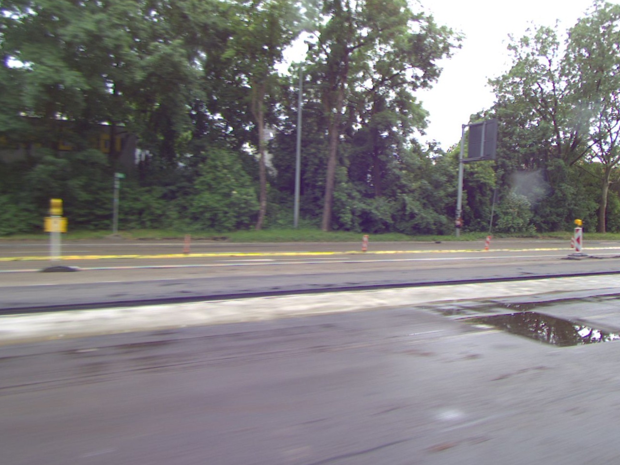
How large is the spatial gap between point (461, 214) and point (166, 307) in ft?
106

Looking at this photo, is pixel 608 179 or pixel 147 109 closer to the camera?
pixel 147 109

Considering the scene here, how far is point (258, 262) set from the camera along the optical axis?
13.4 meters

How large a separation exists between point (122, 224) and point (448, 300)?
1891 centimetres

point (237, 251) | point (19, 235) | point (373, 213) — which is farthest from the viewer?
point (373, 213)

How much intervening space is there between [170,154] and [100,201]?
37.5ft

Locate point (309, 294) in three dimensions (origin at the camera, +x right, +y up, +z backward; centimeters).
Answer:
(0, -114, -907)

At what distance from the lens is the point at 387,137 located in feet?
99.3

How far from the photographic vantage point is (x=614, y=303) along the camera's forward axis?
8843mm

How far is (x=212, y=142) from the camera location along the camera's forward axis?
28531 mm

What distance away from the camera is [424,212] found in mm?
29557

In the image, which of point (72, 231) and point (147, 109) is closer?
point (72, 231)

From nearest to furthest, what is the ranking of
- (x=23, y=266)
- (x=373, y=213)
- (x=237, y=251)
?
(x=23, y=266) < (x=237, y=251) < (x=373, y=213)

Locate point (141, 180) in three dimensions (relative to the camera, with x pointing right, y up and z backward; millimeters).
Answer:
(-9499, 2813, -27589)

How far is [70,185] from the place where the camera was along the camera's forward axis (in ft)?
72.9

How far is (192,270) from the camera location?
1120 centimetres

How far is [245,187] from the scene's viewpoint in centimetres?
2535

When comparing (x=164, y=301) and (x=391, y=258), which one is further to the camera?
(x=391, y=258)

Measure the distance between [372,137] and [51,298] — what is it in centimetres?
2601

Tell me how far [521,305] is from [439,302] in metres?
1.61

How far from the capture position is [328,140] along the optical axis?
27178mm

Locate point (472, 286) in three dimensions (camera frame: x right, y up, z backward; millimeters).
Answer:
(3683, -1184, -10622)

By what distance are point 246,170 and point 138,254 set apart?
477 inches
